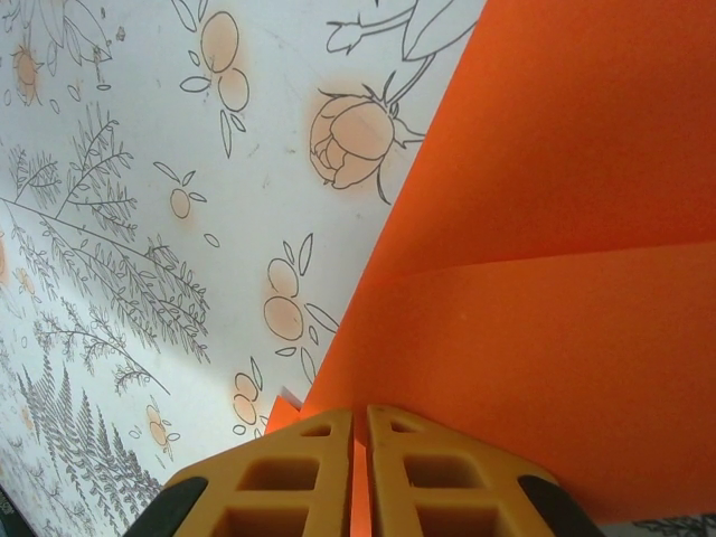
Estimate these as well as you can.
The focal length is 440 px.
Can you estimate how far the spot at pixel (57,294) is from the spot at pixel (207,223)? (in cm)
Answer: around 12.1 centimeters
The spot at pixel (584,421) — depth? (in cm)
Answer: around 6.3 centimeters
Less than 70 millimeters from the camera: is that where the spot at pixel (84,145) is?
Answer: no
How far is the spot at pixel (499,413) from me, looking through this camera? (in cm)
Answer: around 7.1 centimeters
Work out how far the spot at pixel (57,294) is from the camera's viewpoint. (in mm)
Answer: around 187 millimeters
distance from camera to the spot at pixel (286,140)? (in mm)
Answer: around 88 millimeters
